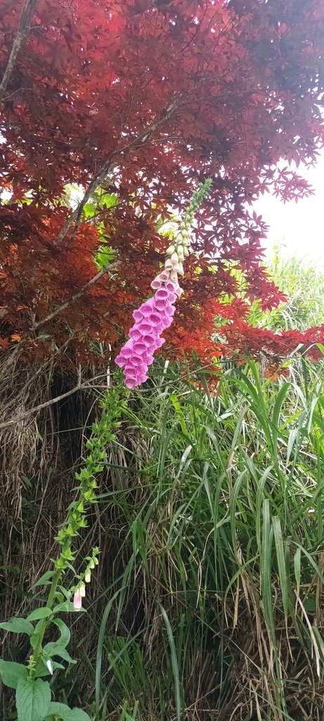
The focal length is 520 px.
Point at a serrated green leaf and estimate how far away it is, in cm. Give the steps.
Position in the image: (59, 643)
Endpoints: (57, 655), (61, 619)
Size in the image = sqrt((61 - 57)^2 + (655 - 619)^2) = 36 px
Real size ≈ 6.4 cm
Depth = focal length * real size / size in the image = 520 * 6.4 / 36 = 92.4 cm
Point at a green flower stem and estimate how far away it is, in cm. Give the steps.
Position in the image: (83, 503)
Endpoints: (31, 674), (117, 389)
Size in the image = sqrt((117 - 31)^2 + (674 - 389)^2) = 298 px
Real size ≈ 52.6 cm
Depth = focal length * real size / size in the image = 520 * 52.6 / 298 = 91.8 cm
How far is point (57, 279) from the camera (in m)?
1.247
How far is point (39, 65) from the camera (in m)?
1.018
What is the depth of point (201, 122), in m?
1.133
